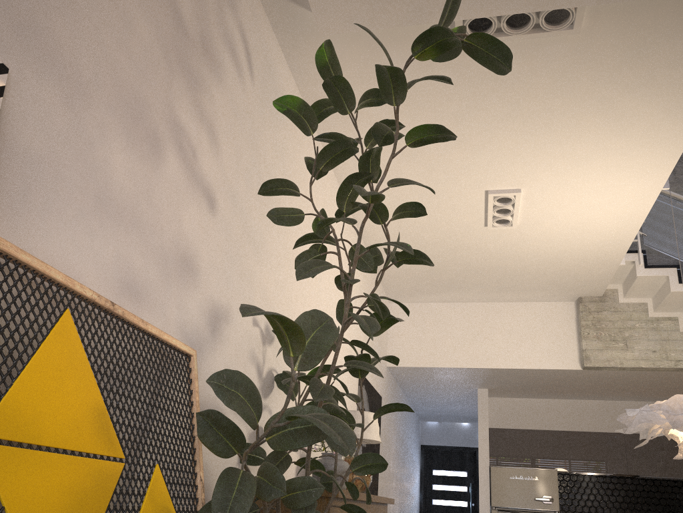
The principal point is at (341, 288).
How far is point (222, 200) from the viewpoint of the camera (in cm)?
260

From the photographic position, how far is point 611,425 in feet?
26.9

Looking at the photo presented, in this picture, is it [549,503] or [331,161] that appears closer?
[331,161]

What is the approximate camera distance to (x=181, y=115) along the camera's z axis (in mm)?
2247

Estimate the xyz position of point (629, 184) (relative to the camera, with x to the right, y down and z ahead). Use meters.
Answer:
(2.21, -0.80, 4.52)

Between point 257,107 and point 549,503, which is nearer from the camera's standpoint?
point 257,107

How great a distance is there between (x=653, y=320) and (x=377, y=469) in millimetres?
5248

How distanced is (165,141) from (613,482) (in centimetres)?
786

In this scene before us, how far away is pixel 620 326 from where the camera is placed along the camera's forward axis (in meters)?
6.63

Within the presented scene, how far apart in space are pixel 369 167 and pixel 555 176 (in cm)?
239

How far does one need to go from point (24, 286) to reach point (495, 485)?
286 inches

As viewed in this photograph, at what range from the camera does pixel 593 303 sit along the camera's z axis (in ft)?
22.3

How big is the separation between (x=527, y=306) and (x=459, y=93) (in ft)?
13.2

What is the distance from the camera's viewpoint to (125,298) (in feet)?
6.13

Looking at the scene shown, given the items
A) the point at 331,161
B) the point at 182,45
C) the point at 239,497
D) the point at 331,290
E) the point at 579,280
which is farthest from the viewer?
the point at 579,280

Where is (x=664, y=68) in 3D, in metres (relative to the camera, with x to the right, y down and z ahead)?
(1.84, -1.25, 3.36)

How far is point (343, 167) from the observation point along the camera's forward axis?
4577 mm

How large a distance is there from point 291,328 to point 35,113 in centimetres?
85

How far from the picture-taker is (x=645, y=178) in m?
4.44

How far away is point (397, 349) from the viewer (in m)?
7.28

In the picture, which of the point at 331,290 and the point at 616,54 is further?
the point at 331,290

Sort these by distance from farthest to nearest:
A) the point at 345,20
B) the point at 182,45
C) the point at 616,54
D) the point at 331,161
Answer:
the point at 616,54
the point at 345,20
the point at 331,161
the point at 182,45

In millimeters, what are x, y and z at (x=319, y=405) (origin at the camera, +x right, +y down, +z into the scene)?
(-74, 394, 2005)
